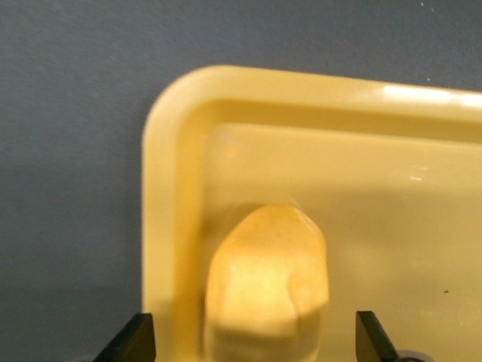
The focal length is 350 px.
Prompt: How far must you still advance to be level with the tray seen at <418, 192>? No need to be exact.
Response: It's 0.04 metres.

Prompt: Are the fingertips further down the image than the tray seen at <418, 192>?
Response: Yep.

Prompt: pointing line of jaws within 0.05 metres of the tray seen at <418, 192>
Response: Nope

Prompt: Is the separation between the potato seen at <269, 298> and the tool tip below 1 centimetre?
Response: Nope

